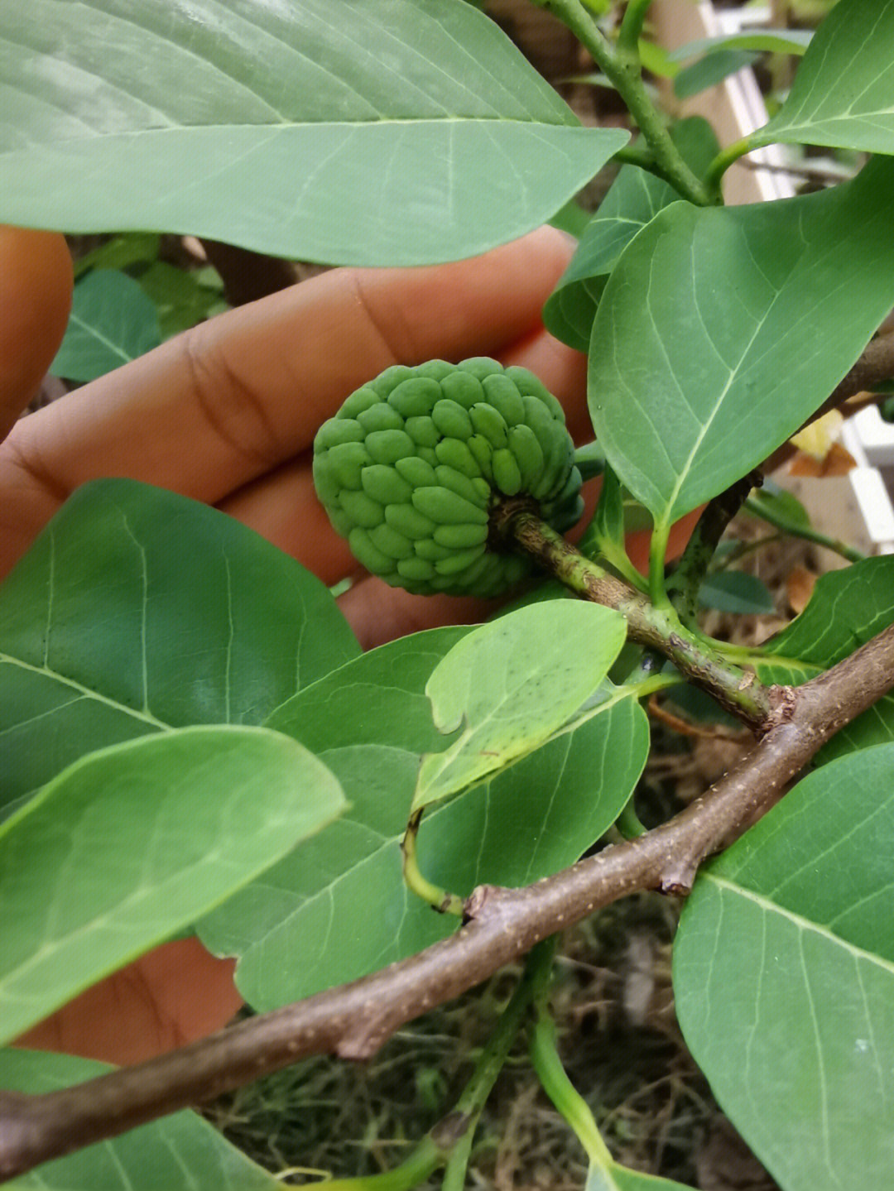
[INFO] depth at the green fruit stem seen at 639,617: 8 inches.
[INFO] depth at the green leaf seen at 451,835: 7 inches.
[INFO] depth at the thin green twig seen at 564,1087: 7 inches.
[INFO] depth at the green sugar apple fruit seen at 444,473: 8 inches.
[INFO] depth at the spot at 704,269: 8 inches.
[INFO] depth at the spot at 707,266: 8 inches.
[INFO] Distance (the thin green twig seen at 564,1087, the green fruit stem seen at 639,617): 3 inches.
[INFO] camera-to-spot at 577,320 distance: 9 inches.
